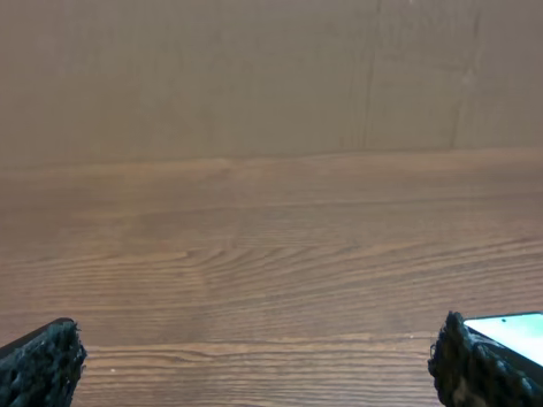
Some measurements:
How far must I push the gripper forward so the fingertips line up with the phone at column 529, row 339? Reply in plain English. 13 centimetres more.
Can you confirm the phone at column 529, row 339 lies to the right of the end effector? yes
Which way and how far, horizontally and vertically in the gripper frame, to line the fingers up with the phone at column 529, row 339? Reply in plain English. Move 20 centimetres right and 14 centimetres down.
